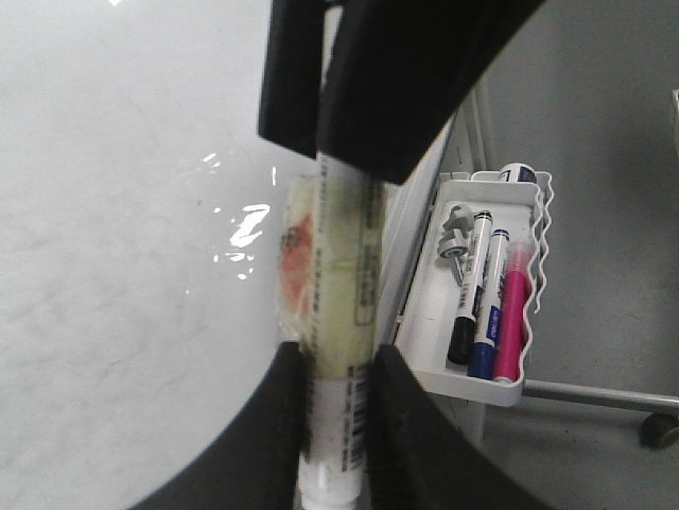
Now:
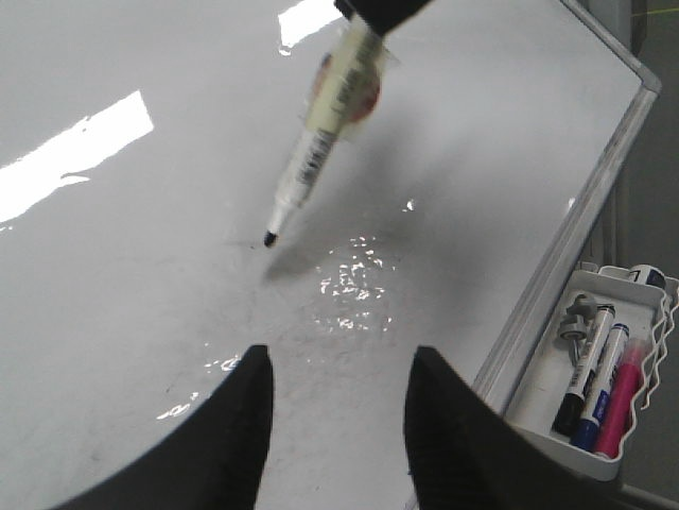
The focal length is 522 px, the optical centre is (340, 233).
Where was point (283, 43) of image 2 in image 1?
out of view
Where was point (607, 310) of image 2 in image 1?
[484, 218]
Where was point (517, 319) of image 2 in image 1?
hidden
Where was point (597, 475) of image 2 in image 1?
[501, 402]
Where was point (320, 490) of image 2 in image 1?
out of view
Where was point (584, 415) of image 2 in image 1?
[477, 339]
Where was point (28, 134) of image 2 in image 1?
out of view
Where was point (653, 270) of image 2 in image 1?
[522, 167]
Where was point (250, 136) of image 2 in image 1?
out of view
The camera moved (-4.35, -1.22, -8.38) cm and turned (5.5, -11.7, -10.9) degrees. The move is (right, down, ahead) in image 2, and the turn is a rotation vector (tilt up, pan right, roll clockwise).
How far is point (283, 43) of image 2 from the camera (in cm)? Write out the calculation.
Same point in image 1: out of view, so can't triangulate
Depth: about 31.9 cm
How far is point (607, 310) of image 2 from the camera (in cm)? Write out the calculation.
Same point in image 1: (484, 218)
Lens distortion: small
With the camera's turn undone = (484, 218) rotated by (-5.5, 11.7, 10.9) degrees = (603, 310)
Parallax in x = 603 - 607 = -4 px, too small to triangulate
Depth: about 49.8 cm
